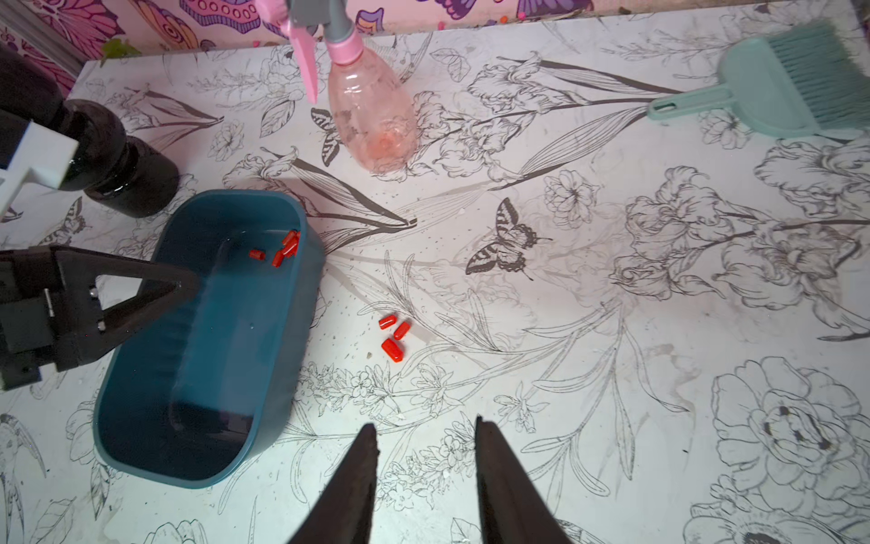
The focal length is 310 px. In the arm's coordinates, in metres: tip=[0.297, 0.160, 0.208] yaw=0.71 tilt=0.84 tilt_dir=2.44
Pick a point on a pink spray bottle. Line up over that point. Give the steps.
Pink spray bottle: at (372, 119)
Where the gripper would land: (466, 408)
Error right in the picture ≈ -0.078 m
Error up in the picture ≈ 0.248 m
Picture right, in the arm's axes = (cos(yaw), sin(yaw)) = (cos(0.71), sin(0.71)) = (0.758, 0.652)
Picture up, in the arm's axes = (-sin(yaw), cos(yaw)) = (-0.652, 0.758)
Move = error right × picture right + error up × picture up = -0.078 × (0.758, 0.652) + 0.248 × (-0.652, 0.758) = (-0.221, 0.137) m
New position = tip + move = (0.297, 0.160) + (-0.221, 0.137) = (0.076, 0.297) m
Length of the move = √((-0.221)² + 0.137²) = 0.260 m
Lined up before moving (within 0.02 m)? 0.260 ≥ 0.02, so no
